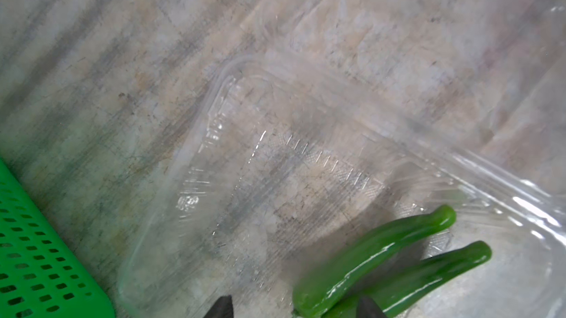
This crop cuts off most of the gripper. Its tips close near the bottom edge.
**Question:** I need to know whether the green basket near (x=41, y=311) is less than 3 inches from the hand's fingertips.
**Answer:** No

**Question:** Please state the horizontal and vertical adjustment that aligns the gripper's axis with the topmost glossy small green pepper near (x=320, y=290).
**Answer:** Right 0.6 inches, down 1.0 inches

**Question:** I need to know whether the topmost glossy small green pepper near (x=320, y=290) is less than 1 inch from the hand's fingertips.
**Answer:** No

